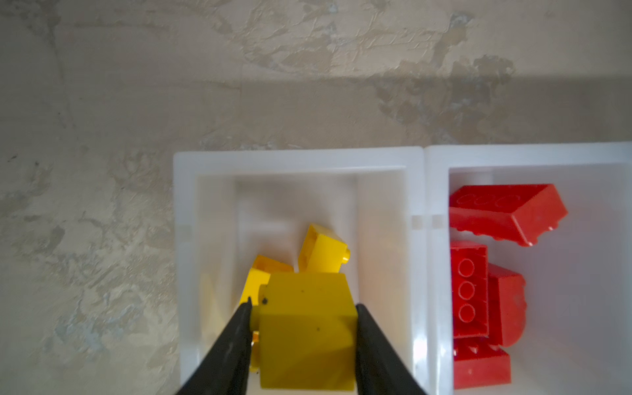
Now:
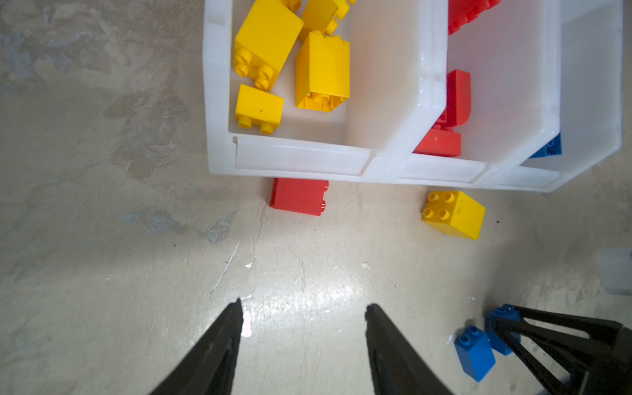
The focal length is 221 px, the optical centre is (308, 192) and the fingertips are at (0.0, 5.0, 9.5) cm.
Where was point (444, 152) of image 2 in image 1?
[485, 382]
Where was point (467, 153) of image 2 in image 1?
[519, 380]
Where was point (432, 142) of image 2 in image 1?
[465, 375]
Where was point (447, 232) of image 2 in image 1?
out of view
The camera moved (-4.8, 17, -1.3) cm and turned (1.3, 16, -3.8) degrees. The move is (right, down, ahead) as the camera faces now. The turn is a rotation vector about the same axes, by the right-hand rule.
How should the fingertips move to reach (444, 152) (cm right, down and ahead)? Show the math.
Match in image 1: (485, 382)
Lens distortion: small
Without the rotation = (485, 382) rotated by (-1.3, -16, 3.8) degrees = (392, 369)
Shift in y = 369 - 152 = 217 px
Pixels from centre = 369 - 192 = 177 px
Depth = (focal length × move down - pixels from centre × move ahead) / shift = (221 × 17 - 177 × (-1.3)) / 217 = (3757 - (-230.1)) / 217 = 3987.1 / 217 = 18.4 cm
Right of the camera ≈ 11.4 cm
Down from the camera ≈ -3.1 cm
Offset = (right, down, depth) - fingertips = (11.4, -3.1, 18.4) - (0.0, 5.0, 9.5) = (11.4, -8.1, 8.9) cm
Between the fingers? no
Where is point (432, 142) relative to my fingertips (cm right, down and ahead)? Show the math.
Match in image 1: (465, 375)
Lens distortion: small
Without the rotation = (465, 375) rotated by (-1.3, -16, 3.8) degrees = (377, 366)
Shift in y = 366 - 142 = 224 px
Pixels from centre = 366 - 192 = 174 px
Depth = (focal length × move down - pixels from centre × move ahead) / shift = (221 × 17 - 174 × (-1.3)) / 224 = (3757 - (-226.2)) / 224 = 3983.2 / 224 = 17.8 cm
Right of the camera ≈ 10.1 cm
Down from the camera ≈ -3.8 cm
Offset = (right, down, depth) - fingertips = (10.1, -3.8, 17.8) - (0.0, 5.0, 9.5) = (10.1, -8.8, 8.3) cm
Between the fingers? no
